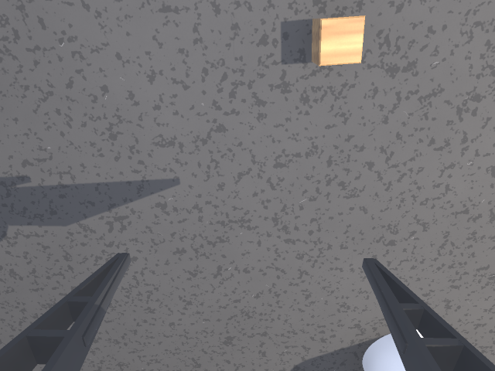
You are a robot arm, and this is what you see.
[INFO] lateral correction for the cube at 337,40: right 48 mm
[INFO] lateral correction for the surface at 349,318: right 95 mm
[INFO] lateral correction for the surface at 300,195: right 39 mm
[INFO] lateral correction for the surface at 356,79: right 68 mm
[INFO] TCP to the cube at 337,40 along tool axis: 87 mm
